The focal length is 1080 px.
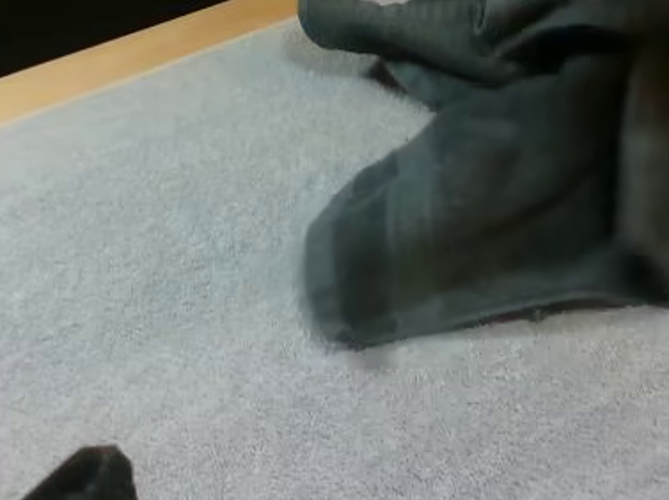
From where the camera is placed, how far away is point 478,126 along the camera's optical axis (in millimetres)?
594

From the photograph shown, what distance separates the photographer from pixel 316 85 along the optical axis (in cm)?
73.6

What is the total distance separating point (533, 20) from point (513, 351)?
8.32 inches

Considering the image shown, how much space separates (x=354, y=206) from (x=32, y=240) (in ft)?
0.64

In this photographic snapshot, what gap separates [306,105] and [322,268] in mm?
178

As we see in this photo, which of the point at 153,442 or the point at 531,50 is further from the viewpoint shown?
the point at 531,50

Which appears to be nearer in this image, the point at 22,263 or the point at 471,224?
the point at 471,224

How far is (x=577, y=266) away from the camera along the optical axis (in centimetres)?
56.3

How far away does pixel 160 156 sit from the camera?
0.69 meters

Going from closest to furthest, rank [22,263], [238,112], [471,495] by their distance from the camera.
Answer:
[471,495], [22,263], [238,112]

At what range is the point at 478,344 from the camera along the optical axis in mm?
552

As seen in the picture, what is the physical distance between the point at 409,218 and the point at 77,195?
0.22 meters

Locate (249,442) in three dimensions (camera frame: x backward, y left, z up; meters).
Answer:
(-0.516, 0.040, -0.092)

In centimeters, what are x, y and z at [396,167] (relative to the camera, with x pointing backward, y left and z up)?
(-60.1, -3.5, 4.6)

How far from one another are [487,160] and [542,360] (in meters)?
0.11

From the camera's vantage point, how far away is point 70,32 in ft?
3.16

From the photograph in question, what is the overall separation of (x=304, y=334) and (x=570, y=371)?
138 mm

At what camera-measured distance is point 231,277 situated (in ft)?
1.97

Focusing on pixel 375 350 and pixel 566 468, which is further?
pixel 375 350

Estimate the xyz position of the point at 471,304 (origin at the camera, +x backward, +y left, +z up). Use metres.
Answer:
(-0.561, -0.071, -0.028)

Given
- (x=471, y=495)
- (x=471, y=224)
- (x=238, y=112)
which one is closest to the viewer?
(x=471, y=495)

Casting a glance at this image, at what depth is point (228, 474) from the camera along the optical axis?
503mm

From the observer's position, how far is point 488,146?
0.57 meters
